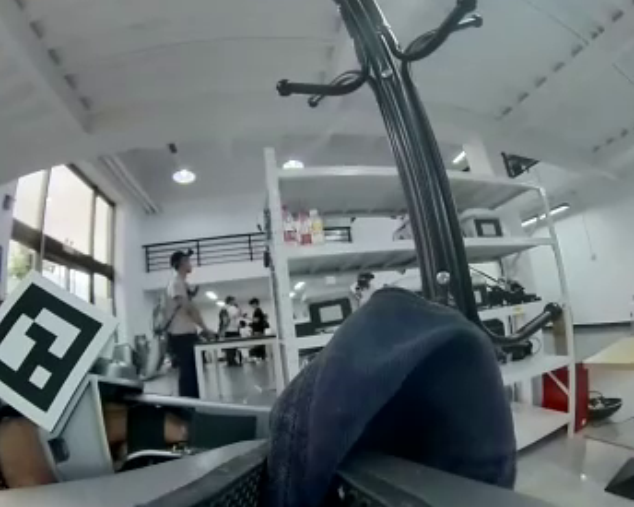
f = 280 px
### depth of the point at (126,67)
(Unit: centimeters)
151.0cm.

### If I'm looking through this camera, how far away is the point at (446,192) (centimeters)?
28.6cm.

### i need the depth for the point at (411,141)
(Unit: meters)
0.301m.

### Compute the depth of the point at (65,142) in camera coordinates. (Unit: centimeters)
168.2cm.

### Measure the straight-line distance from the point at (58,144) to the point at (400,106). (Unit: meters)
2.606m.

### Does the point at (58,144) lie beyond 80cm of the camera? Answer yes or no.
Yes.

